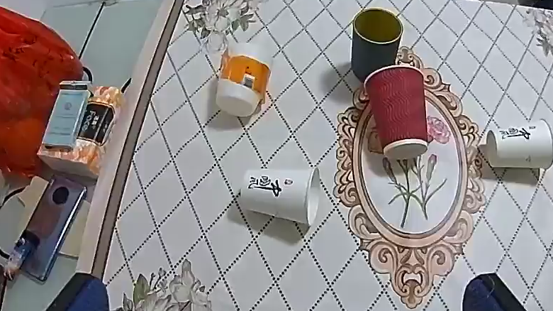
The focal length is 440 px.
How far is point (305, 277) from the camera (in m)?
0.536
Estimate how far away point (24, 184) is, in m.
0.624
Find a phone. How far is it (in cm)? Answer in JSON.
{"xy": [51, 226], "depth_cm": 58.3}
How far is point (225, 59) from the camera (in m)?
0.634
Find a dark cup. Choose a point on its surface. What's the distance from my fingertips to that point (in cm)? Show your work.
Where the fingertips would meet: at (281, 261), depth: about 13.1 cm
Dark cup: at (376, 44), depth: about 58.6 cm
Forward = object depth - fingertip depth = 58.6 - 13.1 = 45.5 cm
Right of the fingertips: about 13.1 cm
Down from the fingertips: about -17.9 cm
Straight-line distance = sqrt(forward^2 + right^2 + down^2) = sqrt(45.5^2 + 13.1^2 + (-17.9)^2) = 50.6 cm
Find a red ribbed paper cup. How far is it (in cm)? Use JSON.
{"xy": [395, 111], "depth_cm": 57.0}
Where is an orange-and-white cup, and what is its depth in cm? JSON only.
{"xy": [243, 82], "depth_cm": 61.3}
